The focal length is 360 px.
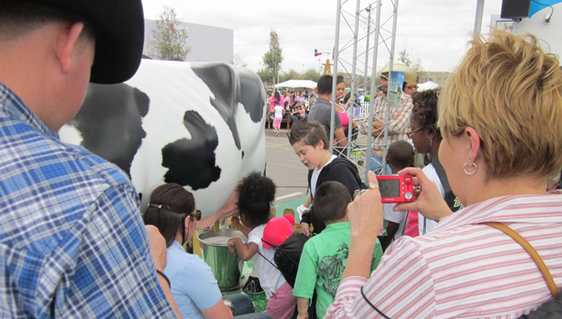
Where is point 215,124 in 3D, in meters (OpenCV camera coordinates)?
(-0.42, -0.22, 2.30)

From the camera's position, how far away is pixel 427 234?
32.4 inches

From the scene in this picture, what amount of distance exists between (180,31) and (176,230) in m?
21.2

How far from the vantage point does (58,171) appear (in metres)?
0.50

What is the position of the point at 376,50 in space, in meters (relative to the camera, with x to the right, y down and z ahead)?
(1.12, -1.28, 4.27)

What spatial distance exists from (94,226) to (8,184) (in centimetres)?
12

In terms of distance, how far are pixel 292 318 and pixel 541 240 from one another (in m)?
2.09

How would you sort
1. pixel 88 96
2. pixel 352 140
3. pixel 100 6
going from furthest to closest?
pixel 352 140 → pixel 88 96 → pixel 100 6

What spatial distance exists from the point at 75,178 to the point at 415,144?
1.96 m

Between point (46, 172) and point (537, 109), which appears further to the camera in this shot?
point (537, 109)

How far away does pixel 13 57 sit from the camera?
0.53 m

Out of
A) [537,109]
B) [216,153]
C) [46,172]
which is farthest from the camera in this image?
[216,153]

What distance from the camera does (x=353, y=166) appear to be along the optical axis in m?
2.64

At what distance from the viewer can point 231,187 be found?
2555 millimetres

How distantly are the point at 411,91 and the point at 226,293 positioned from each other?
13.7 feet

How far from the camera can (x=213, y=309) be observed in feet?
5.35

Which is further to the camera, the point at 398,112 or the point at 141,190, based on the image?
the point at 398,112

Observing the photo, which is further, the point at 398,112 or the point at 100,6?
the point at 398,112

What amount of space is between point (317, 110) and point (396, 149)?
1998 millimetres

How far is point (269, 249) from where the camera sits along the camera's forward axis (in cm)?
230

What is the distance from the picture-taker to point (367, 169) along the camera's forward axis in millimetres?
4828

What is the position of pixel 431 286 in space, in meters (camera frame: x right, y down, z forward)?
(0.30, 0.25, 0.72)

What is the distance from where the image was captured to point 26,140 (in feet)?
1.63
